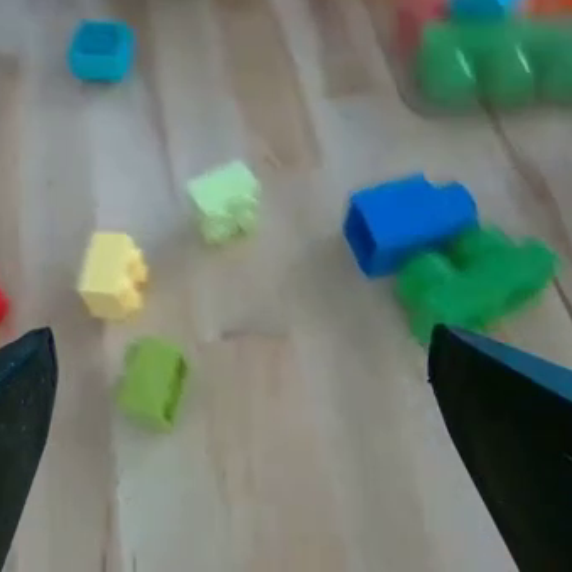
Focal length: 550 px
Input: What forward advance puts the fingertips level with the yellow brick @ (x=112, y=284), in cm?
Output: 13.6 centimetres
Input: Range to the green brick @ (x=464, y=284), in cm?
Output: 23.8 centimetres
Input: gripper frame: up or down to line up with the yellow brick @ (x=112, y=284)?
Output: Down
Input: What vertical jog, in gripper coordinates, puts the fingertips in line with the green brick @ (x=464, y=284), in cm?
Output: Down: 3.6 centimetres
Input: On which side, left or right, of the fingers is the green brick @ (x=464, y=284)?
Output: Right
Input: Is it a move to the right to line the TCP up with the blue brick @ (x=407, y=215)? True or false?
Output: True
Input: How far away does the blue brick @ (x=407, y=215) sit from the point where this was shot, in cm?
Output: 25.7 centimetres
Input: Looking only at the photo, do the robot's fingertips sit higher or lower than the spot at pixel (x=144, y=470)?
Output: Higher
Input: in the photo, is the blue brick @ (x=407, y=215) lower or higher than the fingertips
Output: Higher
